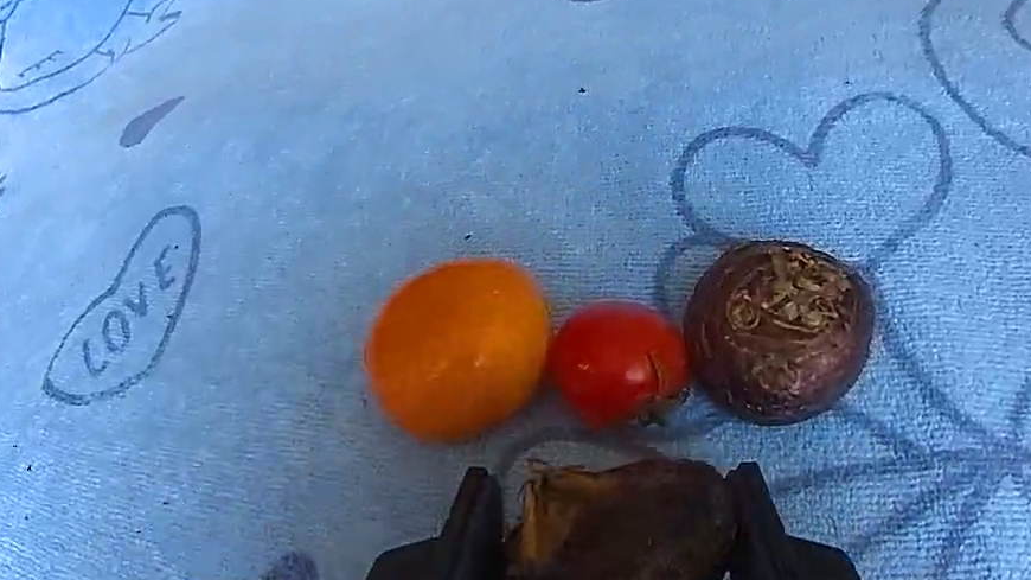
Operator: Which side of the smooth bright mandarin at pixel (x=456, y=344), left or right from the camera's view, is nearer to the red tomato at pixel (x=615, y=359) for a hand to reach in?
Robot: right
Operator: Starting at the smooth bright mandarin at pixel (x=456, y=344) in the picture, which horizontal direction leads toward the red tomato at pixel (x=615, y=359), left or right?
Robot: right
